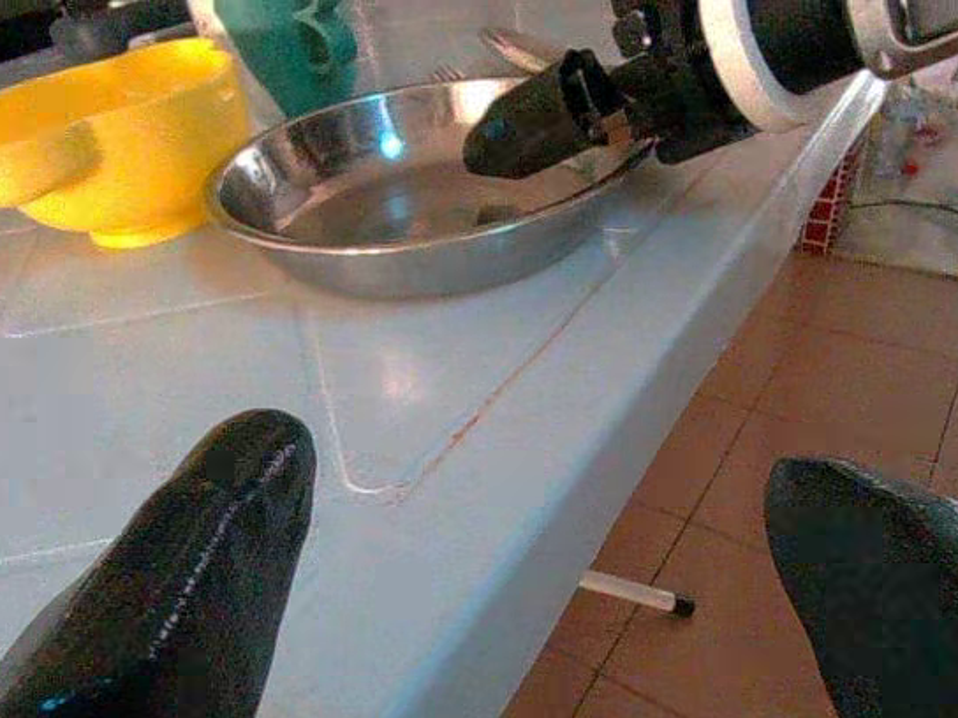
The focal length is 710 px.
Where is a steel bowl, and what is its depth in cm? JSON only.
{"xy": [356, 194], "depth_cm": 30.6}
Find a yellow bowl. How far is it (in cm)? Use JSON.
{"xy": [106, 148], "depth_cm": 26.0}
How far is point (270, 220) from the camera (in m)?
0.29
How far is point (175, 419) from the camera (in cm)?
20.6
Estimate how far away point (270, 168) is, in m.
0.30
